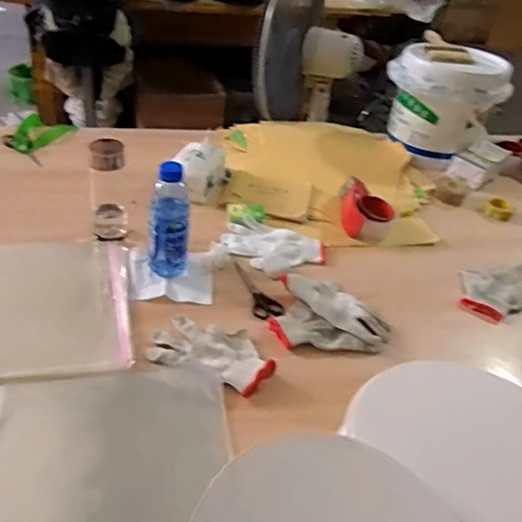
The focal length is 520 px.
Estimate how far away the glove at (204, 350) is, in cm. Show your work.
Edges: (155, 333), (271, 375)
Actual size ≈ 18.5 cm
Size in the image = sqrt((271 - 155)^2 + (375 - 333)^2) = 123 px
Distance from the camera = focal length * actual size / size in the image = 520 * 18.5 / 123 = 78.2 cm
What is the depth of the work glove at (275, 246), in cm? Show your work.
Edges: (222, 233), (324, 263)
Actual size ≈ 20.3 cm
Size in the image = sqrt((324 - 222)^2 + (263 - 233)^2) = 106 px
Distance from the camera = focal length * actual size / size in the image = 520 * 20.3 / 106 = 99.6 cm
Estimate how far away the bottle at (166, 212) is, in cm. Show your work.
Edges: (169, 159), (169, 279)
Actual size ≈ 20.2 cm
Size in the image = 279 - 159 = 120 px
Distance from the camera = focal length * actual size / size in the image = 520 * 20.2 / 120 = 87.5 cm
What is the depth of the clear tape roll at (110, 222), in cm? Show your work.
Edges: (110, 202), (110, 241)
Actual size ≈ 7.4 cm
Size in the image = 241 - 202 = 39 px
Distance from the camera = focal length * actual size / size in the image = 520 * 7.4 / 39 = 98.7 cm
